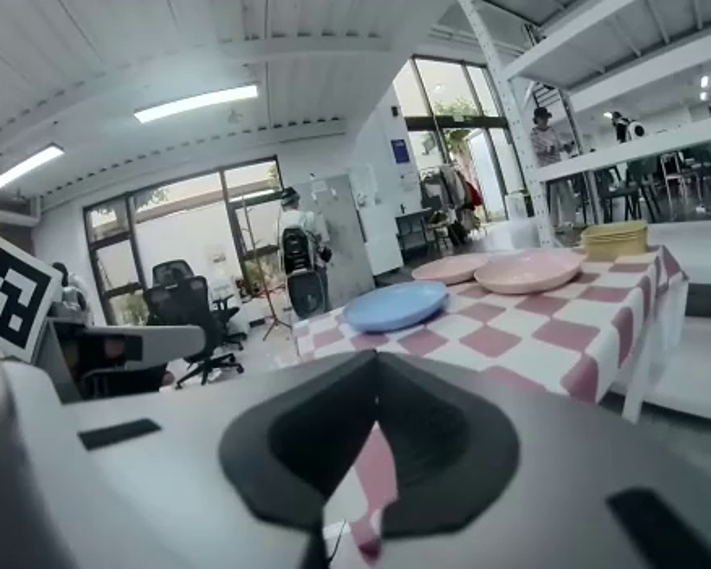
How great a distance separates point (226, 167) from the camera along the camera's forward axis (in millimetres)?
3264

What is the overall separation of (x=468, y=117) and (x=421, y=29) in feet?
13.290

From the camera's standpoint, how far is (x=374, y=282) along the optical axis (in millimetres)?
3679

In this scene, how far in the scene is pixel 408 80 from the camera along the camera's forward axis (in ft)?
12.935

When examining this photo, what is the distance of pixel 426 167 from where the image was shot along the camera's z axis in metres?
4.240

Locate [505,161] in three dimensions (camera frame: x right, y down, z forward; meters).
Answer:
(3.632, -2.893, 4.762)

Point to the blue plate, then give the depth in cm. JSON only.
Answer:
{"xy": [395, 307], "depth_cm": 60.2}

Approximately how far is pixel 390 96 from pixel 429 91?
124.5 centimetres

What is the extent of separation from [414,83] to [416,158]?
1846mm

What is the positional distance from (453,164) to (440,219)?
135.8 cm

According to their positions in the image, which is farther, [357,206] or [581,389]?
[357,206]

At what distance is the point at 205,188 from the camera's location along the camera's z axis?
10.733 ft

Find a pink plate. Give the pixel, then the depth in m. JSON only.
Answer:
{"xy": [530, 273], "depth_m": 0.521}

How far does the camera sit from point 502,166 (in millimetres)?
4754

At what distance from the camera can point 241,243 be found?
3576 millimetres

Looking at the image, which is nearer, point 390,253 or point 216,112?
point 216,112

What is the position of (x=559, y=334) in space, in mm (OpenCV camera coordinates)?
(273, 81, 275)

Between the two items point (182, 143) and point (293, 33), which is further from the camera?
point (182, 143)

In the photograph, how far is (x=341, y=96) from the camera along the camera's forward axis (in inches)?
107.36
